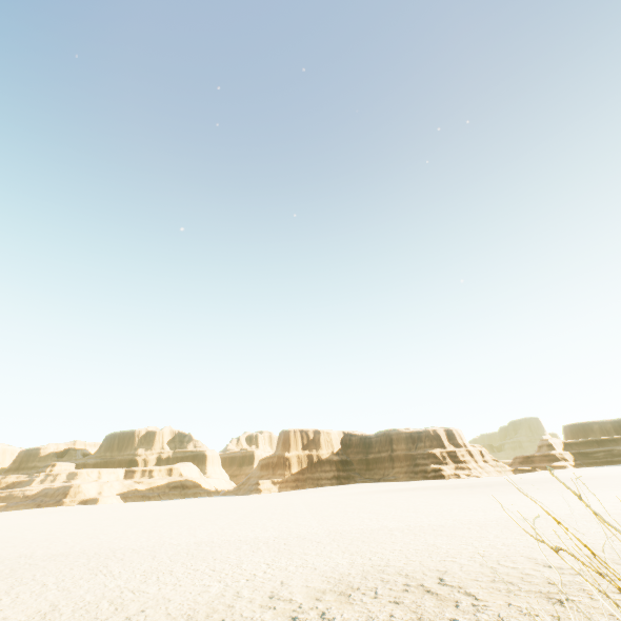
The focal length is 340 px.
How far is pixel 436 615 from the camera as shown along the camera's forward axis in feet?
10.2

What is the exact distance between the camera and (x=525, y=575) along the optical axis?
4.09 metres

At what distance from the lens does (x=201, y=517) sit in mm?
19432

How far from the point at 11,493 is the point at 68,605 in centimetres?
9707

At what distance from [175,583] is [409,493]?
101 ft

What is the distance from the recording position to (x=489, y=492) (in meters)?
22.4

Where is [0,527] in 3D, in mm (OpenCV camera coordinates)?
(-22771, 16311, 24802)

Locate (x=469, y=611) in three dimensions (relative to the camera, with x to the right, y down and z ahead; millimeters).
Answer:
(1559, 2968, 3147)

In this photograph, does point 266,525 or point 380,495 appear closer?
point 266,525

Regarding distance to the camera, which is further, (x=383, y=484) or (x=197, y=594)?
(x=383, y=484)

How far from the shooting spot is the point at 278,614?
3.48 metres

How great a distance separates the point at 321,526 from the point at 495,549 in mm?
6467

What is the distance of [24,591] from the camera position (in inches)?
211

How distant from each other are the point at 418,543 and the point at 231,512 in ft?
64.4

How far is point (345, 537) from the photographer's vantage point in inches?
321

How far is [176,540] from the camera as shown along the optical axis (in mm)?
10057

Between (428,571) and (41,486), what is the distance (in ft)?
323

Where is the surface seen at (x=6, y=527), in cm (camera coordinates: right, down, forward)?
(-2174, 1590, 2417)

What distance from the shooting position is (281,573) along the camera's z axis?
5.18m

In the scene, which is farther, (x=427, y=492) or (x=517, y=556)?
(x=427, y=492)

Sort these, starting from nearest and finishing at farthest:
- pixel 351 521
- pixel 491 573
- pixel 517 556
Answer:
pixel 491 573 < pixel 517 556 < pixel 351 521

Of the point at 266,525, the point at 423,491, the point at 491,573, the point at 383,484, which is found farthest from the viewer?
the point at 383,484

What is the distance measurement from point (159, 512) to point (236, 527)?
80.0 feet
